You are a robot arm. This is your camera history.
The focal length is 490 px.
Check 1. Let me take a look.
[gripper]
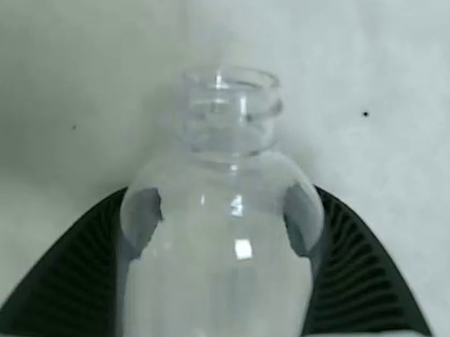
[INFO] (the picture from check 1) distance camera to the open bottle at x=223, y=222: 0.125 meters.
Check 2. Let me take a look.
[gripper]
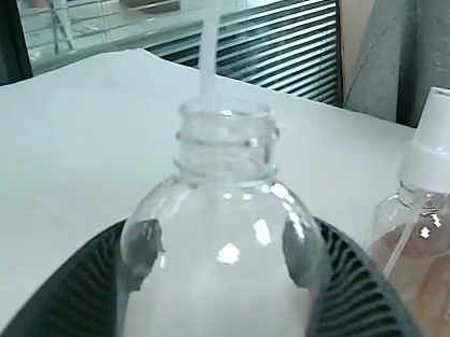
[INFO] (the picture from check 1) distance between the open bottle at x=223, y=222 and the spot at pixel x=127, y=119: 0.035 meters.
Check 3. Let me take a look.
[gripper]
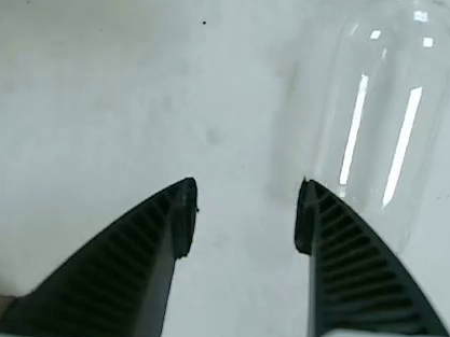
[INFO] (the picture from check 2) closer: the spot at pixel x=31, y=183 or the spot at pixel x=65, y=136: The spot at pixel x=31, y=183.
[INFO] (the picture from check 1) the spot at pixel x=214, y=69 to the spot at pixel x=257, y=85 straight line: 0.011 meters.
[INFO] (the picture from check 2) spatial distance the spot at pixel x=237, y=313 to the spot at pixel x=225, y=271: 0.009 meters.
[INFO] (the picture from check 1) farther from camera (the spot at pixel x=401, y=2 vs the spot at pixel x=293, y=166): The spot at pixel x=293, y=166.
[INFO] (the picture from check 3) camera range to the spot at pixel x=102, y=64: 0.185 meters.
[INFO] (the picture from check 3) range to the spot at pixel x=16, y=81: 0.185 meters.
